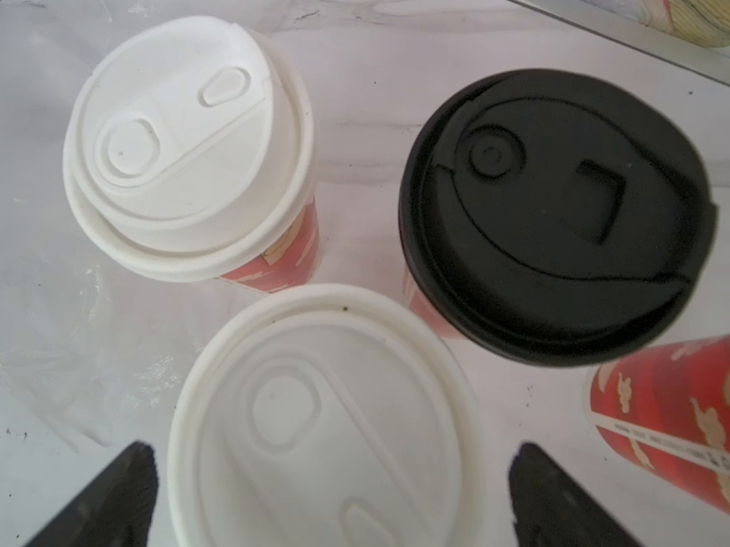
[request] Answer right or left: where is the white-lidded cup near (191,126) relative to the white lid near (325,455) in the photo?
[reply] left
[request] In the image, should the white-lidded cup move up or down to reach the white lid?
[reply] down
